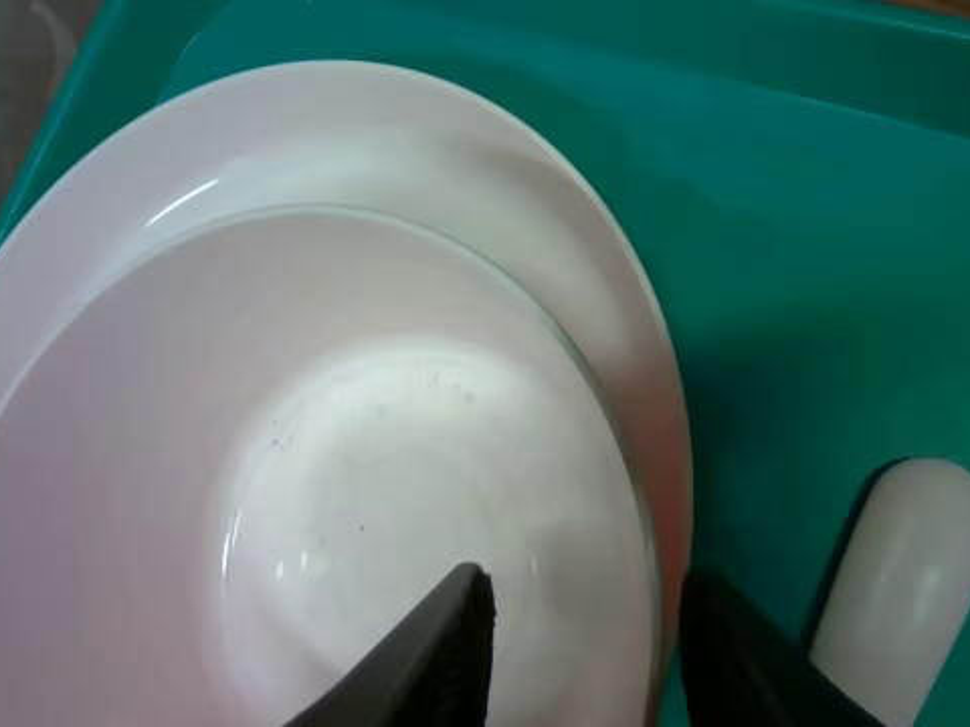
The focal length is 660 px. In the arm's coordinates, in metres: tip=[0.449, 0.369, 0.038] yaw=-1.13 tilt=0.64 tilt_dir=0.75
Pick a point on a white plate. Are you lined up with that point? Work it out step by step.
White plate: at (348, 140)
Where the gripper would land if lowered vertically: (614, 576)
Offset right in the image ≈ -0.062 m
Offset up in the image ≈ 0.093 m
Image right, in the arm's axes = (cos(yaw), sin(yaw)) = (cos(-1.13), sin(-1.13)) = (0.427, -0.904)
Image up, in the arm's axes = (-sin(yaw), cos(yaw)) = (0.904, 0.427)
Move = offset right × image right + offset up × image up = -0.062 × (0.427, -0.904) + 0.093 × (0.904, 0.427) = (0.058, 0.096) m
Target = tip + move = (0.449, 0.369) + (0.058, 0.096) = (0.507, 0.465) m
Length of the move = √(0.058² + 0.096²) = 0.112 m
Lined up (within 0.02 m)? 0.112 ≥ 0.02, so no
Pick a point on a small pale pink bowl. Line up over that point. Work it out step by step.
Small pale pink bowl: at (348, 503)
Where the gripper would land if lowered vertically: (614, 576)
Offset right in the image ≈ -0.055 m
Offset up in the image ≈ 0.012 m
Image right, in the arm's axes = (cos(yaw), sin(yaw)) = (cos(-1.13), sin(-1.13)) = (0.427, -0.904)
Image up, in the arm's axes = (-sin(yaw), cos(yaw)) = (0.904, 0.427)
Move = offset right × image right + offset up × image up = -0.055 × (0.427, -0.904) + 0.012 × (0.904, 0.427) = (-0.013, 0.055) m
Target = tip + move = (0.449, 0.369) + (-0.013, 0.055) = (0.436, 0.424) m
Length of the move = √((-0.013)² + 0.055²) = 0.057 m
Lined up to begin with (within 0.02 m)? 0.057 ≥ 0.02, so no
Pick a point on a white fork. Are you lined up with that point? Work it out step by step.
White fork: at (914, 566)
Where the gripper would land if lowered vertically: (614, 576)
Offset right in the image ≈ 0.052 m
Offset up in the image ≈ 0.003 m
Image right, in the arm's axes = (cos(yaw), sin(yaw)) = (cos(-1.13), sin(-1.13)) = (0.427, -0.904)
Image up, in the arm's axes = (-sin(yaw), cos(yaw)) = (0.904, 0.427)
Move = offset right × image right + offset up × image up = 0.052 × (0.427, -0.904) + 0.003 × (0.904, 0.427) = (0.025, -0.046) m
Target = tip + move = (0.449, 0.369) + (0.025, -0.046) = (0.474, 0.323) m
Length of the move = √(0.025² + (-0.046)²) = 0.052 m
Lined up (within 0.02 m)? 0.052 ≥ 0.02, so no
